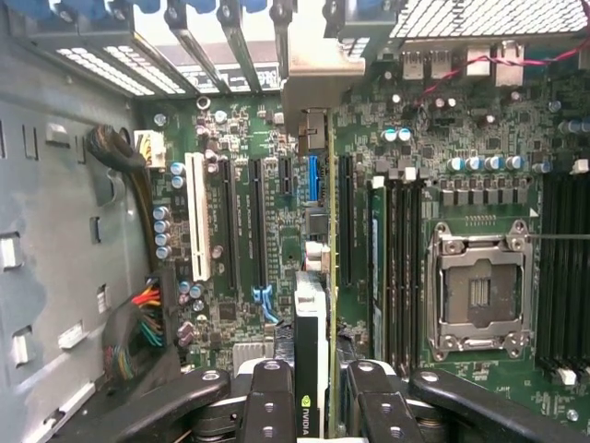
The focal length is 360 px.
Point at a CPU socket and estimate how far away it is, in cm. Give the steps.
Position in the image: (480, 274)
Opposite edges: (479, 235), (479, 350)
Size in the image = 350 − 235 = 115 px
Physical size ≈ 8.4 cm
Depth = focal length × physical size / size in the image = 360 × 8.4 / 115 = 26.3 cm
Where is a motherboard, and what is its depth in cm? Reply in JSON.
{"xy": [454, 174], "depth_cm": 25.2}
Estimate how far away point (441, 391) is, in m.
0.092
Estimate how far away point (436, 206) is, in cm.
25.4
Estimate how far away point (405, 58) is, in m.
0.228
